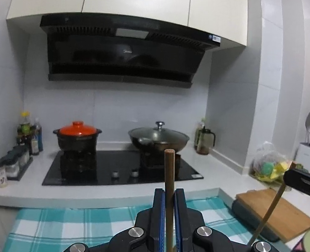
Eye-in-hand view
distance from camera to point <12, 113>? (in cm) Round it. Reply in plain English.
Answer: 82 cm or so.
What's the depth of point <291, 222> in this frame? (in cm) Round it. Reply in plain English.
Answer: Point <291, 222> sits about 48 cm away.
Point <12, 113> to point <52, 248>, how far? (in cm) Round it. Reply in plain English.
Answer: Approximately 75 cm.
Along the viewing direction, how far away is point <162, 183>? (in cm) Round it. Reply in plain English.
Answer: About 80 cm.
